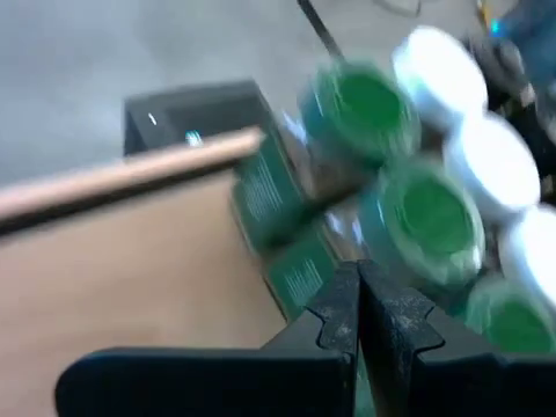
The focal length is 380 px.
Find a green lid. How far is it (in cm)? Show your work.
Pixel: (359, 116)
Opposite edges: (318, 73), (395, 157)
Size in pixels = √((395 − 318)² + (157 − 73)²) = 114 px
Real size ≈ 3.9 cm
Distance = focal length × real size ÷ size in pixels = 380 × 3.9 ÷ 114 = 13.0 cm
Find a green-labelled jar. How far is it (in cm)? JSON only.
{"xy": [321, 156], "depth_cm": 13.2}
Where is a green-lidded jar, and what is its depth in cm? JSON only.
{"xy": [502, 313], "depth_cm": 12.0}
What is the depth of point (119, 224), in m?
0.180
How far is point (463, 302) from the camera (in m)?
0.122
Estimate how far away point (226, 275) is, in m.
0.193
